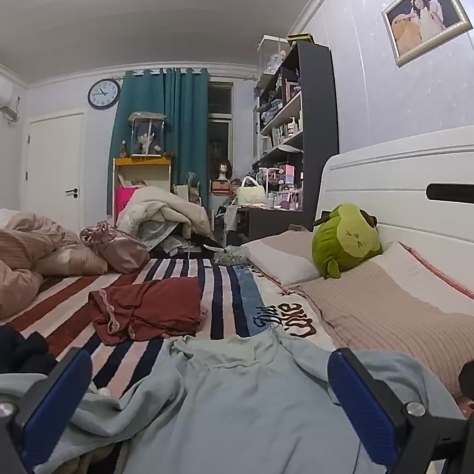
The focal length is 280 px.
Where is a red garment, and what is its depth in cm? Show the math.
Position in the image: (148, 311)
Edges: (91, 319), (201, 303)
Apparent span = sqrt((201 - 91)^2 + (319 - 303)^2) = 111 px
Actual span ≈ 28.1 cm
Distance from the camera = focal length * actual span / apparent span = 280 * 28.1 / 111 = 70.9 cm
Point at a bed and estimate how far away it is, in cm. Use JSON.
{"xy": [221, 288], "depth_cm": 102.0}
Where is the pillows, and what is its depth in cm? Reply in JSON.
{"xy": [394, 316], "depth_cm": 50.0}
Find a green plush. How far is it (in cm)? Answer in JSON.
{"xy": [346, 239], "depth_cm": 83.8}
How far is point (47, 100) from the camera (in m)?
2.685
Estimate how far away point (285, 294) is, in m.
0.932
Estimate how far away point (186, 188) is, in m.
2.897
